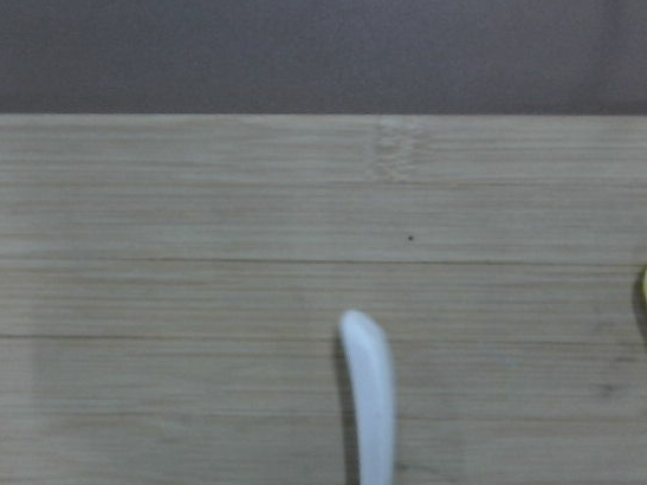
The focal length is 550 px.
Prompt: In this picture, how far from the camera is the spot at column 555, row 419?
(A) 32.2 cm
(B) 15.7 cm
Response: B

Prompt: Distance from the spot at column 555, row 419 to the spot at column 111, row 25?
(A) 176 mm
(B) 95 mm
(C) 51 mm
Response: A

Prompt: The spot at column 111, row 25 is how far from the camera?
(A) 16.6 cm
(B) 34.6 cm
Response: A

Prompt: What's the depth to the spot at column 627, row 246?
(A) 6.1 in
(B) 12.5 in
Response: A

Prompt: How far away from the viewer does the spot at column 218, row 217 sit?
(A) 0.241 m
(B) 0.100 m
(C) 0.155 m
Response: C

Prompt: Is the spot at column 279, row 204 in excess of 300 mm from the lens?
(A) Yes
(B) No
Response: B

